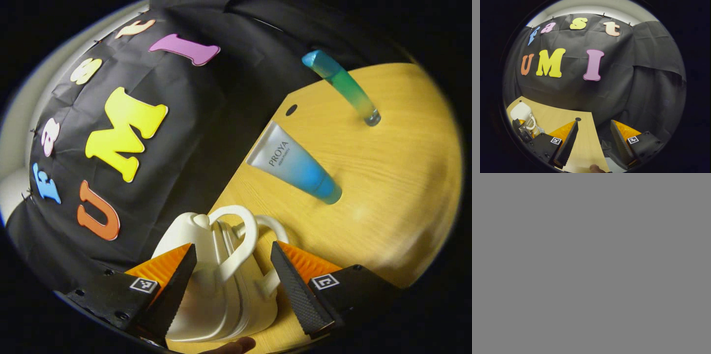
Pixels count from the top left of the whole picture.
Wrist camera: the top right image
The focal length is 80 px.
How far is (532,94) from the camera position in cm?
64.3

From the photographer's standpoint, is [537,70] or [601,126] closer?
[537,70]

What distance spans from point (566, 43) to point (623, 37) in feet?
1.991

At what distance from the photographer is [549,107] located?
0.673 m

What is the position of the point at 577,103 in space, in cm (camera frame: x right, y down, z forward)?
(-17.8, 18.9, 74.6)

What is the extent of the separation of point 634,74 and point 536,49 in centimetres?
111.9

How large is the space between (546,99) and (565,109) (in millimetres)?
233

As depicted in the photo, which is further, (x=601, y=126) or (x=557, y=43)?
(x=601, y=126)

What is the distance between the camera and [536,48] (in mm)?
581

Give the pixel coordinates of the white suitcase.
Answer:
(521, 111)

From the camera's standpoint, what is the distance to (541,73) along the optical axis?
632mm

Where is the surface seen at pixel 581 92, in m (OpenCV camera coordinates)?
(-0.128, 0.058, 0.727)

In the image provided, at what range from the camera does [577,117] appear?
25.95 inches

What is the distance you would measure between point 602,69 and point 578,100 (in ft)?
1.338

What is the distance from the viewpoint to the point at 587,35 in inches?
24.94

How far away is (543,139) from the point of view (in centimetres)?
5.4

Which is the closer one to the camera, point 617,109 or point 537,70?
point 537,70

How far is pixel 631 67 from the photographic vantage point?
78.1 cm
